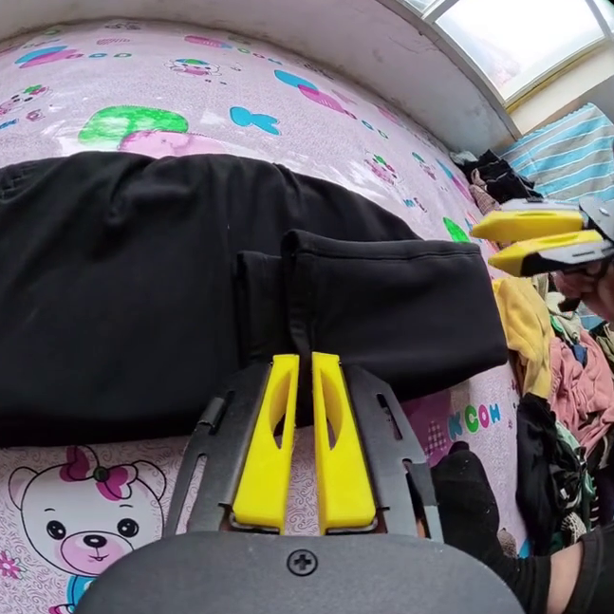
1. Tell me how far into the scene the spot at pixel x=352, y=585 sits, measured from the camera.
~3.4 cm
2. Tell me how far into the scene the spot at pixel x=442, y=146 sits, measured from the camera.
~146.4 cm
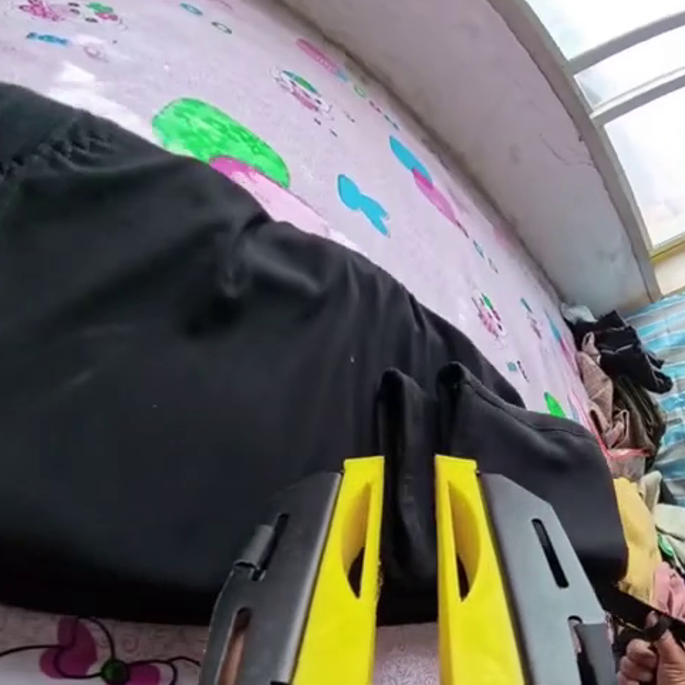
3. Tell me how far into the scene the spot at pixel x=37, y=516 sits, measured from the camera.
~10.0 cm
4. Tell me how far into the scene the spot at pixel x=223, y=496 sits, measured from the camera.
~15.5 cm
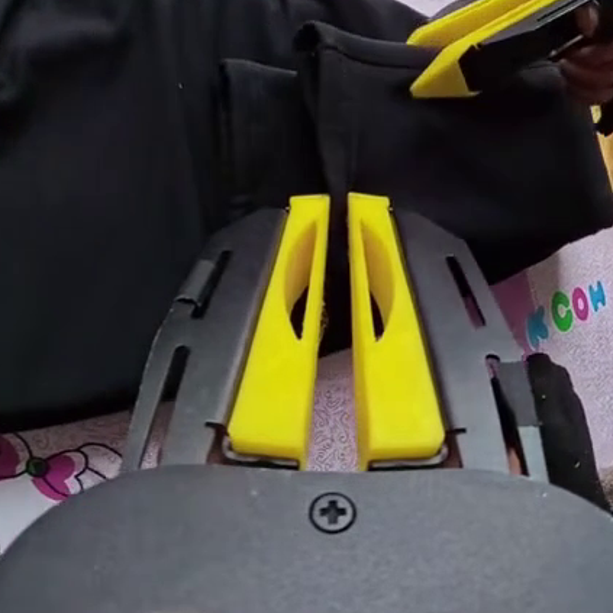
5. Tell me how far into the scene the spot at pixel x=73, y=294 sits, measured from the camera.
~16.7 cm
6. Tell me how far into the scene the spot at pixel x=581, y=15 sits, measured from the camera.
~13.2 cm
